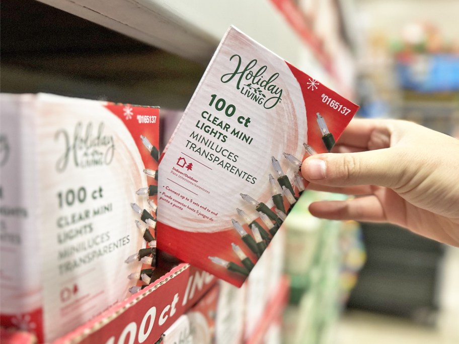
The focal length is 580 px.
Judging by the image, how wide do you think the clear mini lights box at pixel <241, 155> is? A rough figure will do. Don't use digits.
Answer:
Eighty-nine millimetres
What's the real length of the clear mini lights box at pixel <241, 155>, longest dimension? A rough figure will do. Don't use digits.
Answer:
One hundred forty-two millimetres
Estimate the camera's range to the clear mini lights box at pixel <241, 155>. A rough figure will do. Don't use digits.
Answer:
Three hundred sixty-nine millimetres
